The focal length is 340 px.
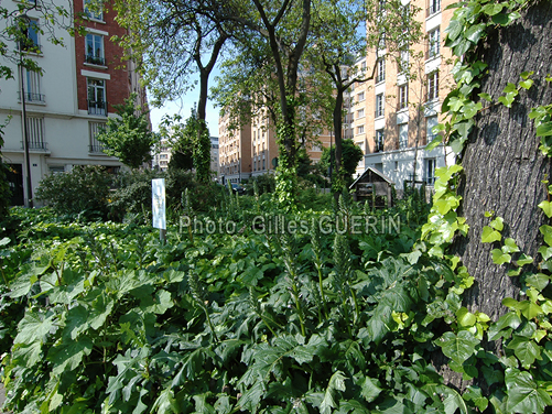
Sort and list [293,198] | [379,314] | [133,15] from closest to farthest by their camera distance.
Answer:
1. [379,314]
2. [293,198]
3. [133,15]

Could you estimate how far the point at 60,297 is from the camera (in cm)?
227

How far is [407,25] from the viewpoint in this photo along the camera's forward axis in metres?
14.4

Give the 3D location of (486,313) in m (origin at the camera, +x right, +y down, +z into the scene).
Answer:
(1.12, 0.57, 1.75)

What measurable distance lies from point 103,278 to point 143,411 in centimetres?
107

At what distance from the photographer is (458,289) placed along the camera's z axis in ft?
5.90

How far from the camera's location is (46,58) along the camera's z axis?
84.0ft

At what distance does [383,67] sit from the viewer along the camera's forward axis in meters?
31.8

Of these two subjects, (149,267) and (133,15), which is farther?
(133,15)

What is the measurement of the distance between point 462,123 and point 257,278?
1.76m

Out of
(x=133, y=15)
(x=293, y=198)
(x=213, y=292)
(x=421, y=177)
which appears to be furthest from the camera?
(x=421, y=177)

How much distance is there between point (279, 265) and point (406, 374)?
138cm

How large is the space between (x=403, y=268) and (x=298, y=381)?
34.9 inches

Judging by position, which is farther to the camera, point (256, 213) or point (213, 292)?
point (256, 213)

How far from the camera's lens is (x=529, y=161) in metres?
1.65

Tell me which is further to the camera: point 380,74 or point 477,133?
point 380,74

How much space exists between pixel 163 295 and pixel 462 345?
1809 millimetres

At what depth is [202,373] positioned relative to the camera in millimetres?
2039

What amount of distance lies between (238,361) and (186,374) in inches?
15.2

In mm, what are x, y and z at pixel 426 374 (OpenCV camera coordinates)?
(800, 889, 1743)

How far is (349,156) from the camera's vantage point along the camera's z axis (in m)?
33.0

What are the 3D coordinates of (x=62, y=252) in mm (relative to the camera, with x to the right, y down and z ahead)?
(-1576, 341, 2580)

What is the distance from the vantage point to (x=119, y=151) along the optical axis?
2041 centimetres
